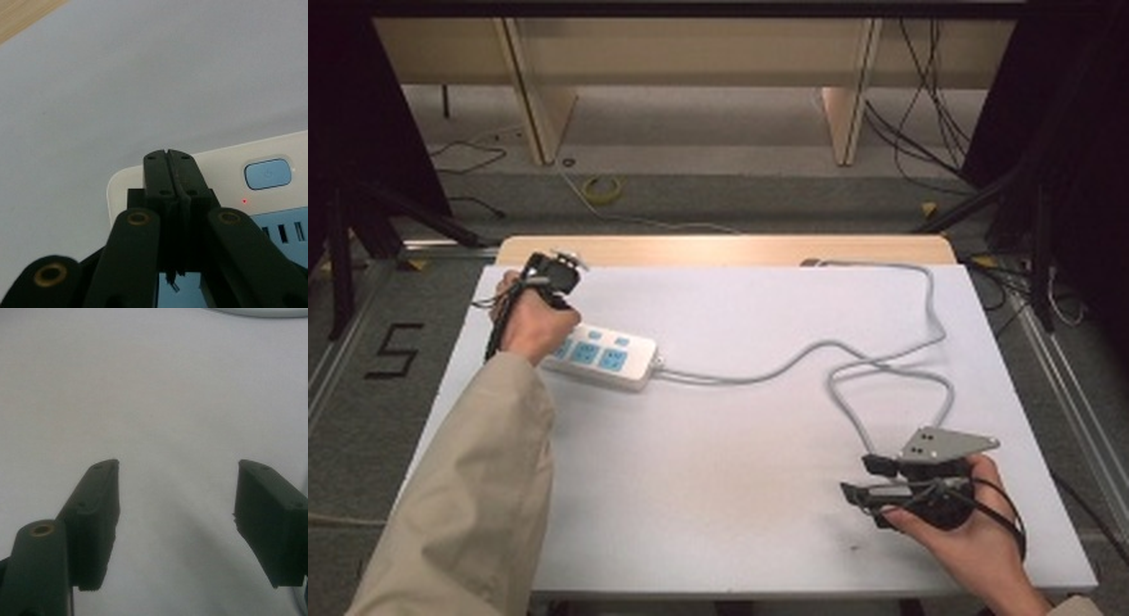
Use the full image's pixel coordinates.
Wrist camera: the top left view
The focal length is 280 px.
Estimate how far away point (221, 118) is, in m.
0.158
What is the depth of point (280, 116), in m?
0.150
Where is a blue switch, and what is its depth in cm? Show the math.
Pixel: (267, 174)
Edges: (245, 179), (290, 170)
Size in pixels = √((290 − 245)² + (179 − 170)²) = 46 px
Actual size ≈ 1.9 cm
Depth = focal length × actual size ÷ size in pixels = 280 × 1.9 ÷ 46 = 11.6 cm
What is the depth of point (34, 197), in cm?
18.0
